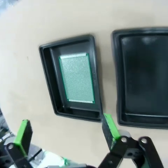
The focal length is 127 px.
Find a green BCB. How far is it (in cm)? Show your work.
Pixel: (77, 79)
Edge pixels: (73, 53), (79, 102)
Apparent size = √((79 − 73)² + (102 − 53)²) = 49 px
True size ≈ 12.2 cm
Depth = focal length × true size / apparent size = 127 × 12.2 / 49 = 31.6 cm
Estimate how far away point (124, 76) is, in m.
0.238
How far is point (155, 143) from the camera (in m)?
0.249
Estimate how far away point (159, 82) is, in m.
0.205
